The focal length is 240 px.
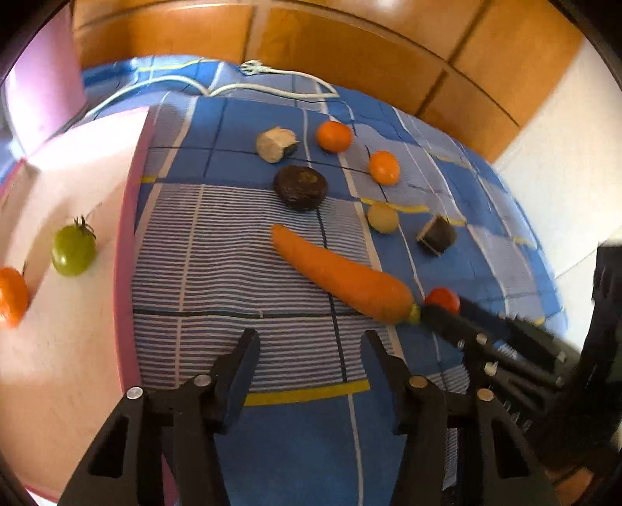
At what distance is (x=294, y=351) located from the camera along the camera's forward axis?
0.424ft

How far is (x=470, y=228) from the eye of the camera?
0.26 meters

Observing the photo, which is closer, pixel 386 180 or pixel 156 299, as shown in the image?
pixel 156 299

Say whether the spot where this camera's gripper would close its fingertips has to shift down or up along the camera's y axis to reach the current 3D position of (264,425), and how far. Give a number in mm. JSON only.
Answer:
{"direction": "down", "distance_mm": 45}

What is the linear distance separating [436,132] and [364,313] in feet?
1.64

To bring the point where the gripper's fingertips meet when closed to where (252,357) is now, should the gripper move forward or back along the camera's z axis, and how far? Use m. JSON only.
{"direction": "back", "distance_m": 0.026}

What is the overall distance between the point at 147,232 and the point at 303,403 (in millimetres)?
145

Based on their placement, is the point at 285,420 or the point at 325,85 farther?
the point at 325,85

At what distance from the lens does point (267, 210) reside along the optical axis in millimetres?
173

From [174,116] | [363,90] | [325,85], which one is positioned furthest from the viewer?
[363,90]

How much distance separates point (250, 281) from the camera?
142 mm

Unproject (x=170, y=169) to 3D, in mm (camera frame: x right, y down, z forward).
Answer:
(-118, -86, 165)

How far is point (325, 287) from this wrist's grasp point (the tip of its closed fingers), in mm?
30

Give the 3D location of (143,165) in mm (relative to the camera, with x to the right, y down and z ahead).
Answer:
(-140, -89, 151)

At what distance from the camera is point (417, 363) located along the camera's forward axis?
14.6 cm

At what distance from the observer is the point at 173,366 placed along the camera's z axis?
4.10 inches

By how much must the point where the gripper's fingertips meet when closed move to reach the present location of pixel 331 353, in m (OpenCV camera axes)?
(0.013, 0.014, 0.004)

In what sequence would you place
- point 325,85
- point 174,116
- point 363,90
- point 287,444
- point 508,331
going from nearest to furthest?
1. point 287,444
2. point 508,331
3. point 174,116
4. point 325,85
5. point 363,90

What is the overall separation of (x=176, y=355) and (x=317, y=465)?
98 mm

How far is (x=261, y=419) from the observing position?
0.10 meters

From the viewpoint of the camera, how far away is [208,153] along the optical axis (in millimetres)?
187

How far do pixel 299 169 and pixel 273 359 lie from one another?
140 mm

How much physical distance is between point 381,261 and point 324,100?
10.88 inches

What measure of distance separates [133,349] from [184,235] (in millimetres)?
81

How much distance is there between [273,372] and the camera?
4.72 inches

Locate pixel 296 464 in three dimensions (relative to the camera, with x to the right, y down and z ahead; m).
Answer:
(-0.007, 0.104, 0.098)

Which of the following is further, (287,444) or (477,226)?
(477,226)
